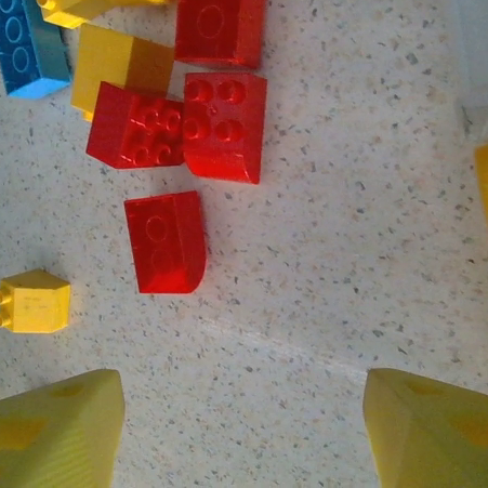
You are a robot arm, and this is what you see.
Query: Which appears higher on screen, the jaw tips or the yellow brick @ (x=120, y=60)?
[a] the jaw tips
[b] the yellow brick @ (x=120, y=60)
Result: b
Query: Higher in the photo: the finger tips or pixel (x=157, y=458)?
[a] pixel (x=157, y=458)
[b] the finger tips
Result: b
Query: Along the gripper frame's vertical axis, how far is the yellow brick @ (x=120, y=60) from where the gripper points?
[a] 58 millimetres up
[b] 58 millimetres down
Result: a
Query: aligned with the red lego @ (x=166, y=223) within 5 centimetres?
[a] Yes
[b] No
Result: a
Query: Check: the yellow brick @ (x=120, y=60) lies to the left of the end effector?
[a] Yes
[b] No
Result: a
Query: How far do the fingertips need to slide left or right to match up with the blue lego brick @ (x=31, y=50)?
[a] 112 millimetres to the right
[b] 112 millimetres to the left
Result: b
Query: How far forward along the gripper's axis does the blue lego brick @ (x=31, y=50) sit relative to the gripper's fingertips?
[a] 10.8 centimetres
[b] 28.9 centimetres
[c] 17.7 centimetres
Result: c
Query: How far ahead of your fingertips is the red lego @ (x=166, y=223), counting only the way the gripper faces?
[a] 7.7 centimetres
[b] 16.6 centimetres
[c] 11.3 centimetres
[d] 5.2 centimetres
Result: c
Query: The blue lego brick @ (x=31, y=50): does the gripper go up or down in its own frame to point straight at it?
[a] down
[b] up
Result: b
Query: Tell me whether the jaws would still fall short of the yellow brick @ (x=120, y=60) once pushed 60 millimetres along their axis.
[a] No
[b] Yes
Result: b
